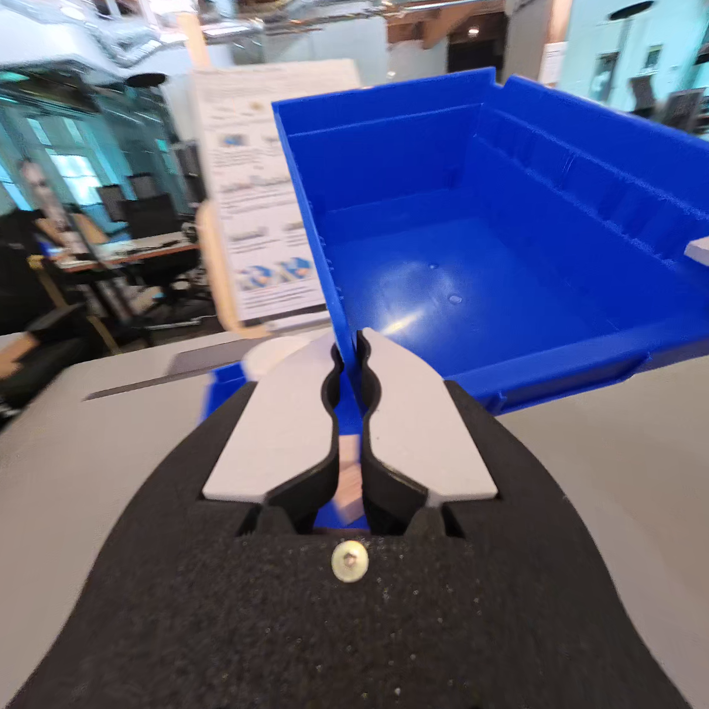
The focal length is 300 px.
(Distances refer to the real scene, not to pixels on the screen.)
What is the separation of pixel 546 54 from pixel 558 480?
610.1 centimetres

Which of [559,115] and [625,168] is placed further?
[559,115]

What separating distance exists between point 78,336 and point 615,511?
178.2 cm

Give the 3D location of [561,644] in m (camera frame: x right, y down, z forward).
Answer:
(0.028, 0.039, 0.041)

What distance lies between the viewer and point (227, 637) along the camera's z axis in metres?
0.041

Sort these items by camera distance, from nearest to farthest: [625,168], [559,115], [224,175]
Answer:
[625,168]
[559,115]
[224,175]

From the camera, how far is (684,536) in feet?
0.933

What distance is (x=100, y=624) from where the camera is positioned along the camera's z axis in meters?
0.045

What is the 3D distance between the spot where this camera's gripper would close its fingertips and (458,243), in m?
0.194

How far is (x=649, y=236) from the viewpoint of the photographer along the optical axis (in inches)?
7.15

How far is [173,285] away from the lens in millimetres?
2804

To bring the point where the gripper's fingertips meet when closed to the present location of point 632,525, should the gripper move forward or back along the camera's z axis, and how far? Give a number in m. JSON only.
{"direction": "forward", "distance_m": 0.154}

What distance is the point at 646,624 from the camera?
0.240 metres

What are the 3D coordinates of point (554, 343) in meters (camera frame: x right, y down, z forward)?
(0.140, -0.008, 0.208)

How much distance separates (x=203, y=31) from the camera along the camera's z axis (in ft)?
12.344

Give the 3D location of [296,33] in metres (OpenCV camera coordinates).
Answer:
(-0.886, -4.917, 4.561)

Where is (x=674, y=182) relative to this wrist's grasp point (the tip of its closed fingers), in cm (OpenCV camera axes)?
(18.1, -8.7, 2.3)

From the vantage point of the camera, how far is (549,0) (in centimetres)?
400.6

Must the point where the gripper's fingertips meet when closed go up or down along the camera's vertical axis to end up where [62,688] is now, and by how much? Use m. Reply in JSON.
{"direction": "down", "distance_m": 0.053}

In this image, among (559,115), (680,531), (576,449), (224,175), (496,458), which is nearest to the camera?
(496,458)

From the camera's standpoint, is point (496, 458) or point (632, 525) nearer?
point (496, 458)

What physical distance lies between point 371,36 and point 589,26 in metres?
3.137

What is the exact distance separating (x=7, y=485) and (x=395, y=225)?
667mm

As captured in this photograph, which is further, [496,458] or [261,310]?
[261,310]

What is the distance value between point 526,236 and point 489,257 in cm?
4.2

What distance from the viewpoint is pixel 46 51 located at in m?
3.385

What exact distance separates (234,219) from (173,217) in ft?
9.104
